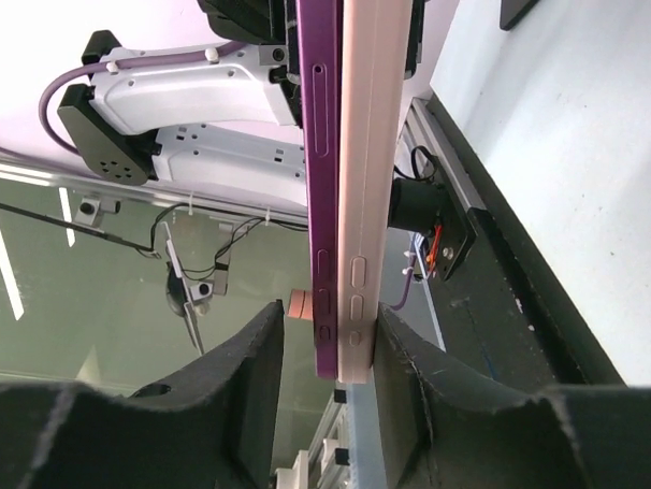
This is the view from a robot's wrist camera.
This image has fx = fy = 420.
The distance separating the purple phone from the fingertips is 9 cm.
Measured sideways from the fingers, the position of the pink case at column 374, row 24 is 1 cm to the right.
The pink case at column 374, row 24 sits 8 cm from the camera.
